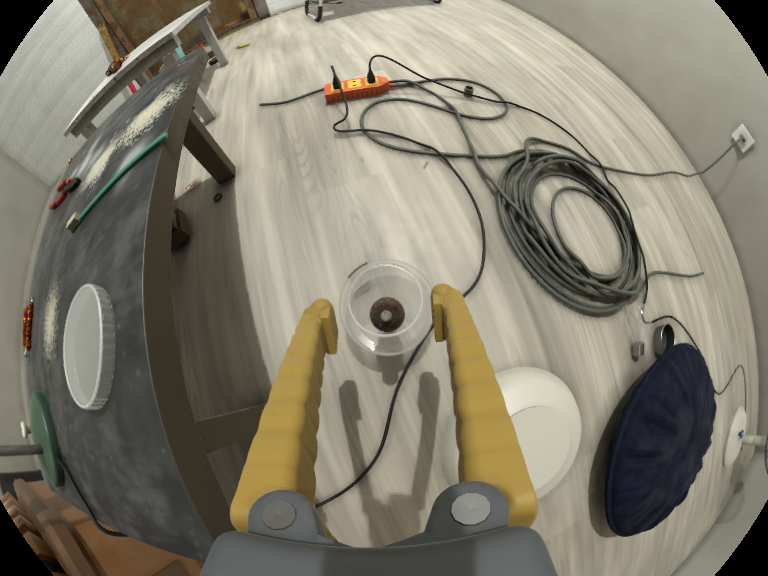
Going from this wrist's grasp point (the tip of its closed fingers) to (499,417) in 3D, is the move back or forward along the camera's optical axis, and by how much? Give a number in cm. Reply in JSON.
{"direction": "back", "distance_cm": 15.8}

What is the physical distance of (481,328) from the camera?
38.2 centimetres

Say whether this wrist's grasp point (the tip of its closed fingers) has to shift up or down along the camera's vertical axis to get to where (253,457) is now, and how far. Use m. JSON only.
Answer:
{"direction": "down", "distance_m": 0.032}

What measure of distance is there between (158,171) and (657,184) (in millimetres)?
1076

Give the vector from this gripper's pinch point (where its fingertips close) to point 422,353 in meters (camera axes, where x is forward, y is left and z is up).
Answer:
(0.146, -0.057, -0.073)

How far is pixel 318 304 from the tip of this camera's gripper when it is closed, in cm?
5.7

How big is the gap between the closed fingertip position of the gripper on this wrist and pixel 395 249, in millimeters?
211

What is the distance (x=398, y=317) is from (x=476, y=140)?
443 millimetres

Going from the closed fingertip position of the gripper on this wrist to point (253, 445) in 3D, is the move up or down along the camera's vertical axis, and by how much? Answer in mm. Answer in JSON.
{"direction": "down", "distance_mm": 31}

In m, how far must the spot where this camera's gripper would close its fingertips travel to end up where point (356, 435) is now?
0.233

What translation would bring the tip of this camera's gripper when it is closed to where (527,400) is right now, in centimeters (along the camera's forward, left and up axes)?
(7.5, -20.0, -13.3)

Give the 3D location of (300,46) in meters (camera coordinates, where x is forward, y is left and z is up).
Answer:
(0.684, 0.324, 0.937)

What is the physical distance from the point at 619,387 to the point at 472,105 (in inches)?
27.50

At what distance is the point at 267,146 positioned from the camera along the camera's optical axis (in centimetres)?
51.6

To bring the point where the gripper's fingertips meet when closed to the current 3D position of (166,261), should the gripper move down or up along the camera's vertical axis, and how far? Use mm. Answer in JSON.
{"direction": "up", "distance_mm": 43}

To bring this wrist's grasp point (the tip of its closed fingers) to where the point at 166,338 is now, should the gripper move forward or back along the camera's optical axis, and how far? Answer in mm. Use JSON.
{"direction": "back", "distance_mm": 106}

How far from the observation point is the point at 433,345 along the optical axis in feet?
1.249

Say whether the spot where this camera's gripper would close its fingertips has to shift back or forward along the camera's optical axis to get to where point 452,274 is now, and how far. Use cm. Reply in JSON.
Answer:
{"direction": "forward", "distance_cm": 17.5}

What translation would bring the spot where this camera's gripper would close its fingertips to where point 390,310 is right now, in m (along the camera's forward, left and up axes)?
(0.020, -0.007, 0.002)

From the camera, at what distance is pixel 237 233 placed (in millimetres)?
456
